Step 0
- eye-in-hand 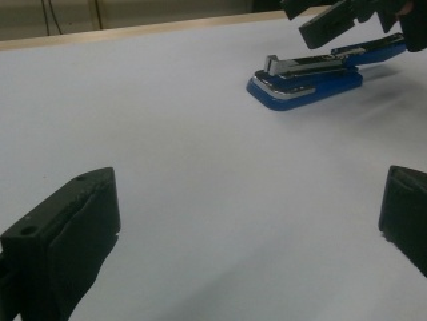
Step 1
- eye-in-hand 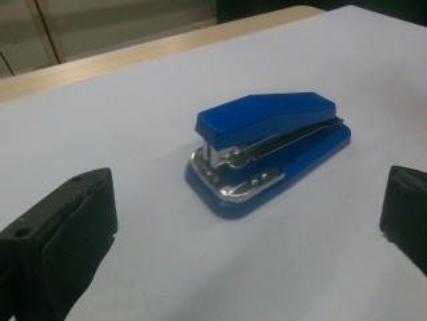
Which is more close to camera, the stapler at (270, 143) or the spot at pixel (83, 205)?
spot at pixel (83, 205)
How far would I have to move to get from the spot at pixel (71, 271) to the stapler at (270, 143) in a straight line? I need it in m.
0.148
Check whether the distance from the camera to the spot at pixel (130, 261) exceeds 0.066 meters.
yep
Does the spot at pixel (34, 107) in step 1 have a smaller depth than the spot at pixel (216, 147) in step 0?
nope
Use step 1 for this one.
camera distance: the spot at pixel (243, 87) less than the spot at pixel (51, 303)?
nope
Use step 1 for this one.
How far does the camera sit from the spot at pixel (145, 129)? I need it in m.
0.247
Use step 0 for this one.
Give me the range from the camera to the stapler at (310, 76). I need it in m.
0.291
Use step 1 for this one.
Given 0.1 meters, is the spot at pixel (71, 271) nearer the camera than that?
yep
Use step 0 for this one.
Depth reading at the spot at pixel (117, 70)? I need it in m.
0.317
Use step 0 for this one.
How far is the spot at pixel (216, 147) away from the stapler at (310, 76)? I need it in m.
0.135
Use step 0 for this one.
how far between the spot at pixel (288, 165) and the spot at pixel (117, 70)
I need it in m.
0.213
